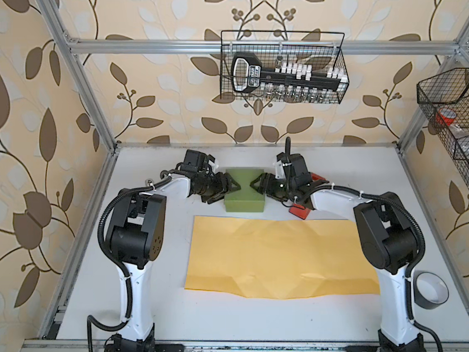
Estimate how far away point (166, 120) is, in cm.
117.5
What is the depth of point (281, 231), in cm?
98.6
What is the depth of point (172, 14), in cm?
87.4
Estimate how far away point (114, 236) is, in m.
0.574
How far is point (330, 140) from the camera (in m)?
1.243
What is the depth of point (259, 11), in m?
0.867
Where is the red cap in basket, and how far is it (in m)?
(448, 118), 0.819 m
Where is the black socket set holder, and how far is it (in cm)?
(248, 73), 85.3 cm
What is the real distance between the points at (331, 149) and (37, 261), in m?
1.052
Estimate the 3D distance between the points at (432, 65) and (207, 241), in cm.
92.6
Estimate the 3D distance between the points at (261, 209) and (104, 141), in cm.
68.7
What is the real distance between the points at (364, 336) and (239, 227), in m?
0.456
